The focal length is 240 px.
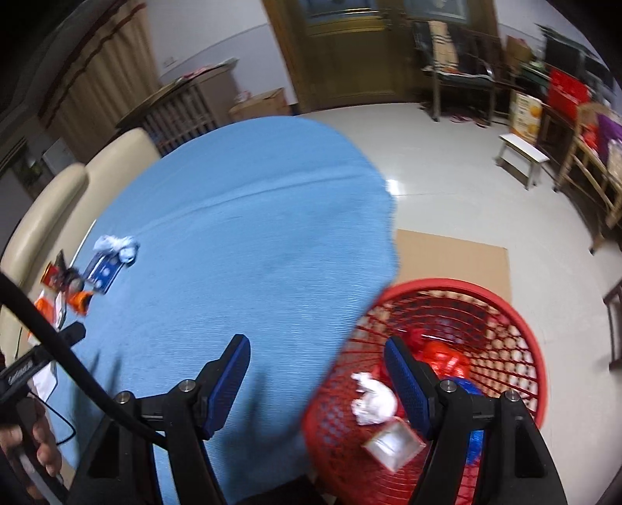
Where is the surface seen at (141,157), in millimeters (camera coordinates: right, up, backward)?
(-731, 491, -726)

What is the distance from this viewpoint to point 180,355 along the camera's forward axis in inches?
7.38

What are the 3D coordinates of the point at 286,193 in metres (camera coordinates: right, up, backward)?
(-0.034, 0.097, -0.277)

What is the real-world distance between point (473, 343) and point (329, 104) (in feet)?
8.53

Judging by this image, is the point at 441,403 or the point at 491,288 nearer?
the point at 441,403

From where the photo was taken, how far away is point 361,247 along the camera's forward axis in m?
0.21

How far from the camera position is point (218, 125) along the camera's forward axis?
5.477 feet

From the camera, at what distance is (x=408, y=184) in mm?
1154

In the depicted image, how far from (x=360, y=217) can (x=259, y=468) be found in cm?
23.7

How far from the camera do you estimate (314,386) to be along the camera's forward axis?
15.5 cm

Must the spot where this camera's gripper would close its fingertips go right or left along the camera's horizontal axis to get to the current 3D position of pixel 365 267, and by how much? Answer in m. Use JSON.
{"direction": "right", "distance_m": 0.042}

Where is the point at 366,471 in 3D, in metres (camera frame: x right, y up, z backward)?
(0.053, -0.201, -0.177)

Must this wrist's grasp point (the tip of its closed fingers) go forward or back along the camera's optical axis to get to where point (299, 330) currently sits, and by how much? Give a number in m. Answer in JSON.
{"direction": "forward", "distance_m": 0.045}

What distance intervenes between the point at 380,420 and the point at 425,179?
126.5 centimetres

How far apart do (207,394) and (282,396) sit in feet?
0.30

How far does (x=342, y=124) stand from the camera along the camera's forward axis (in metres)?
1.77

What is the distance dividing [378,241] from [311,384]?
13.9cm

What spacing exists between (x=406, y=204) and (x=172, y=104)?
2.06 meters

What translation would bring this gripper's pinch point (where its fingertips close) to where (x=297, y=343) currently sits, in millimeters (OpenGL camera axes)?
(-13, -14, -40)

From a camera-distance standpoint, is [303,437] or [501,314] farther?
[501,314]

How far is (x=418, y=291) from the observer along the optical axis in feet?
0.74

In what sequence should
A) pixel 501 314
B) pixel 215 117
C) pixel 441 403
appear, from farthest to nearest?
1. pixel 215 117
2. pixel 501 314
3. pixel 441 403

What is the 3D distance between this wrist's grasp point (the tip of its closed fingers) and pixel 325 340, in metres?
0.04

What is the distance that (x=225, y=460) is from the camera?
0.416 feet

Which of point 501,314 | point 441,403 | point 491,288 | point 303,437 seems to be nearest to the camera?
point 441,403

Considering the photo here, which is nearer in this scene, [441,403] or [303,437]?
[441,403]

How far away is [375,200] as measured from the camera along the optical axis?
243 mm
